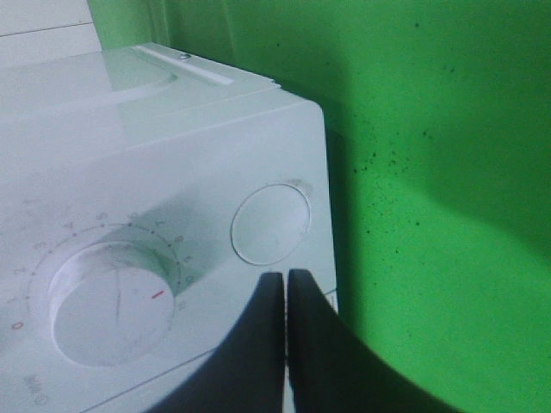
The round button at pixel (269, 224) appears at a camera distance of 0.166 meters.
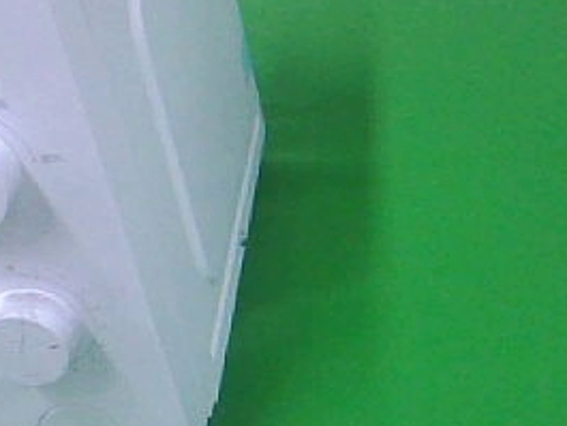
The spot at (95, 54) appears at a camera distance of 0.371 meters.
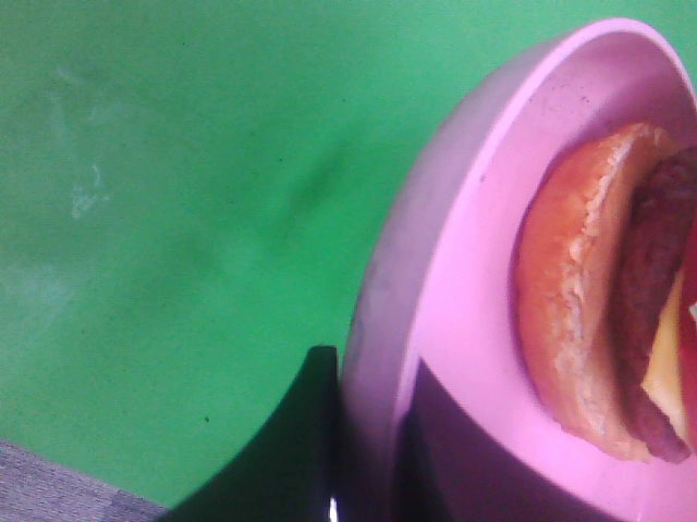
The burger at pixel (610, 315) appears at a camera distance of 0.148 meters.
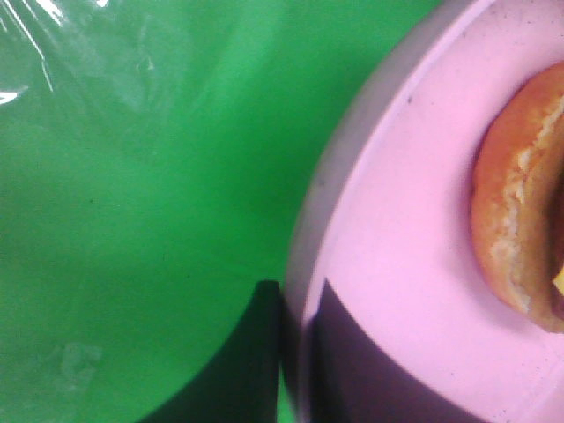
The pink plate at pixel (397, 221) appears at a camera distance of 0.134 meters.
